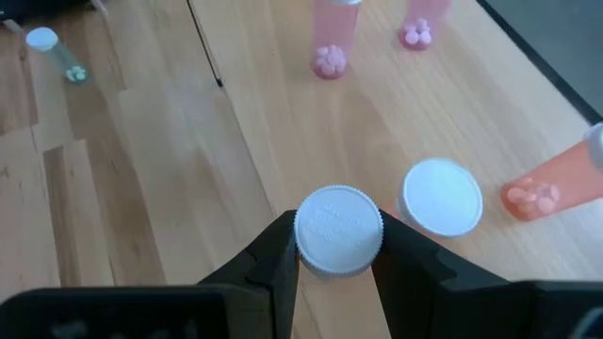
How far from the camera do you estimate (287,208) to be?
6.25 inches

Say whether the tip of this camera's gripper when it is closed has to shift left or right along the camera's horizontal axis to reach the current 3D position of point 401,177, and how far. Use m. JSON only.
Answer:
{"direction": "right", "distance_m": 0.042}

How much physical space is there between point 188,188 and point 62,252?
12.9 cm

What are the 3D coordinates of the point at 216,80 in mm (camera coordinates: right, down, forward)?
(-111, -109, 372)

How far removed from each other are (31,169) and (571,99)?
75.42 inches

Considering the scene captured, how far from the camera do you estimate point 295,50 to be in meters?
0.20

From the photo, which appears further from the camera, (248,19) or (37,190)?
(37,190)

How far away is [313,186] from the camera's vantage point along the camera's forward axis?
164mm

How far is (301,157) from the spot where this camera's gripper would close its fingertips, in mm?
68

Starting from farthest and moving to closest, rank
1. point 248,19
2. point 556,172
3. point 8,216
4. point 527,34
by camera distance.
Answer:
point 527,34
point 8,216
point 248,19
point 556,172

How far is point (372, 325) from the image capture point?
138mm

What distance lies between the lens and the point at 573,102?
1410 millimetres

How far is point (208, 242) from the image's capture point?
296mm

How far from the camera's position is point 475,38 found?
8.28 inches

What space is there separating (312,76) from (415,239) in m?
0.14

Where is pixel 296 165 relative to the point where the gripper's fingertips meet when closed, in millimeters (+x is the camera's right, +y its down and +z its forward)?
(-17, -21, 60)

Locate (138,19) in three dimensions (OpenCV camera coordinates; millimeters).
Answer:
(-228, -203, 408)

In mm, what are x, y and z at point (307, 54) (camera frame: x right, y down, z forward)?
(0, -76, 201)

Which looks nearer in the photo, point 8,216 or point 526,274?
point 526,274

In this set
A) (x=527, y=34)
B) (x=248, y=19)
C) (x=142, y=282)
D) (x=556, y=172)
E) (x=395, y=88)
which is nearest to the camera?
(x=556, y=172)

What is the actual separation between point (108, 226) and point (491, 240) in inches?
12.79

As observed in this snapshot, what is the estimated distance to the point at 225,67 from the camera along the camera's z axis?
19.5 centimetres

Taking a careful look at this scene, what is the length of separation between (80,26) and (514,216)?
523 mm

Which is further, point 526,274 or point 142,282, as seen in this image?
point 142,282

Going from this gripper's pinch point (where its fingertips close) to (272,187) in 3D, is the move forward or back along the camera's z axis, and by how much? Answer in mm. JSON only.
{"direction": "forward", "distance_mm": 54}

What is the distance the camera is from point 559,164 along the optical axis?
0.425ft

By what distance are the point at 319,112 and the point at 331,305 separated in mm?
106
